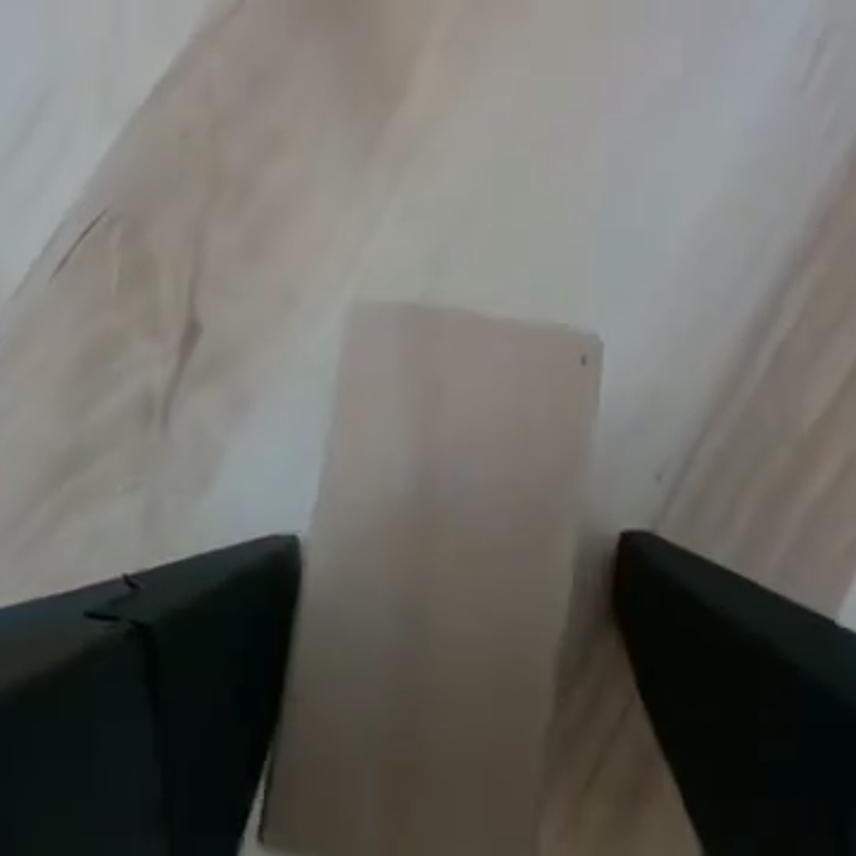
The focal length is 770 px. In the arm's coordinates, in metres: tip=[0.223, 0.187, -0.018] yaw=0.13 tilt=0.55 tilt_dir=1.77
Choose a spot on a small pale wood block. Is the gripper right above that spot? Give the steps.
Small pale wood block: at (438, 574)
Spot straight below the gripper: (457, 570)
Error right in the picture: about -0.003 m
Error up in the picture: about -0.001 m
Picture right, in the arm's axes = (cos(yaw), sin(yaw)) = (cos(0.13), sin(0.13)) = (0.992, 0.130)
Picture up, in the arm's axes = (-sin(yaw), cos(yaw)) = (-0.130, 0.992)
Move = error right * picture right + error up * picture up = -0.003 * (0.992, 0.130) + (-0.001) * (-0.130, 0.992) = (-0.003, -0.001) m
Target = tip + move = (0.223, 0.187) + (-0.003, -0.001) = (0.220, 0.186) m
Distance to move = sqrt((-0.003)^2 + (-0.001)^2) = 0.003 m
Lined up (within 0.02 m)? 0.003 < 0.02, so yes
